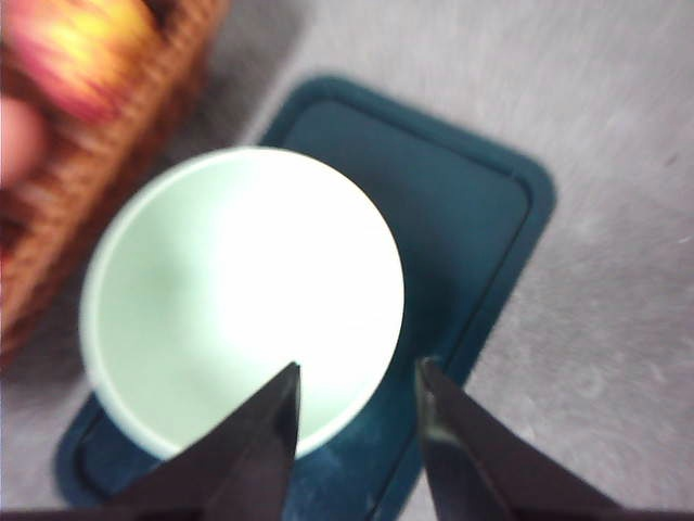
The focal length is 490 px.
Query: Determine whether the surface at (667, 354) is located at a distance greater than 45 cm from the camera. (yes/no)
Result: no
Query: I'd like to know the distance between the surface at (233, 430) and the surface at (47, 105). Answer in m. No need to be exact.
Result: About 0.30 m.
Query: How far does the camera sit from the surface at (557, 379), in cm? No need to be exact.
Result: Approximately 24 cm.
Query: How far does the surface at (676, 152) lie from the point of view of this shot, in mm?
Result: Its depth is about 261 mm.
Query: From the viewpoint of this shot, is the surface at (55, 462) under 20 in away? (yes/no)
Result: yes
